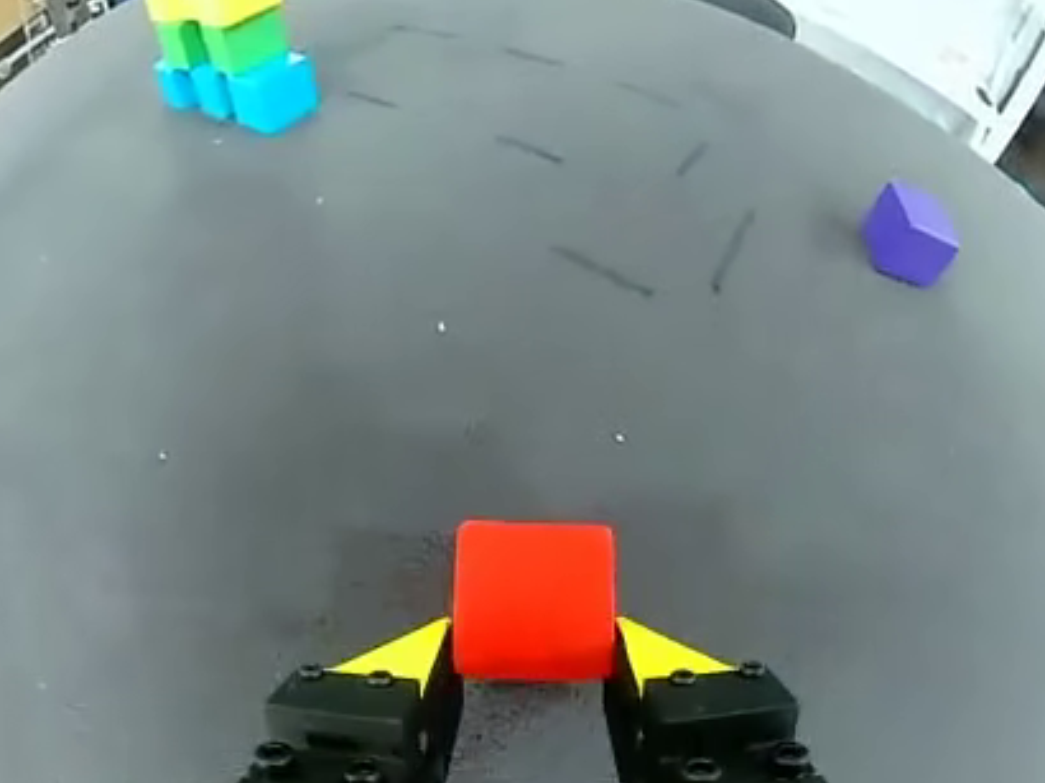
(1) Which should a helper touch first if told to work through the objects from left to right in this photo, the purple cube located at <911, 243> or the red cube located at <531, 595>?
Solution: The red cube.
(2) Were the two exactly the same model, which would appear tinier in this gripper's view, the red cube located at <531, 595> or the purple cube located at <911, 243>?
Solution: The purple cube.
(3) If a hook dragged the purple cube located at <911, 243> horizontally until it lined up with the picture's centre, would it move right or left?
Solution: Left.
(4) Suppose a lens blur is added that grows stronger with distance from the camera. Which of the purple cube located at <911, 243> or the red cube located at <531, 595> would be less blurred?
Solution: The red cube.
